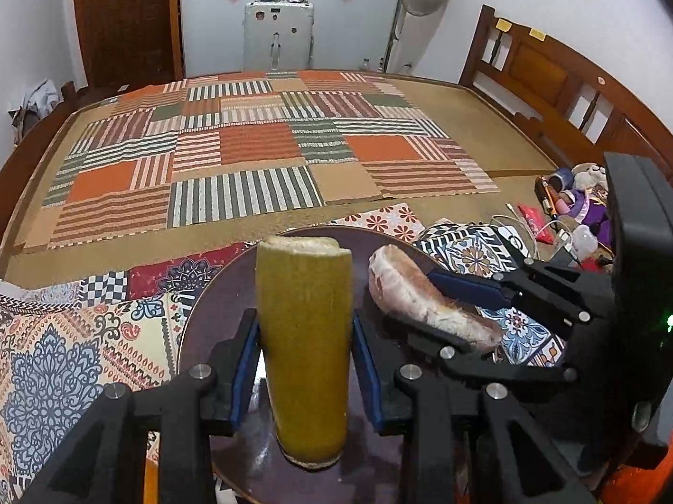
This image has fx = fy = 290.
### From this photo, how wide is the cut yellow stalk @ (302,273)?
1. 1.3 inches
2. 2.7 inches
1

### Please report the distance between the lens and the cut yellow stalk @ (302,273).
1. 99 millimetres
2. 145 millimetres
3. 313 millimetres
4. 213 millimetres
1

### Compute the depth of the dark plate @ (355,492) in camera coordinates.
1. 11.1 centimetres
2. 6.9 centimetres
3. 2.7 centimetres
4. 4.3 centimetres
1

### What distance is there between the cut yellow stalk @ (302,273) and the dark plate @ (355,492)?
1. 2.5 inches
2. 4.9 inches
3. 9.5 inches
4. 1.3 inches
2

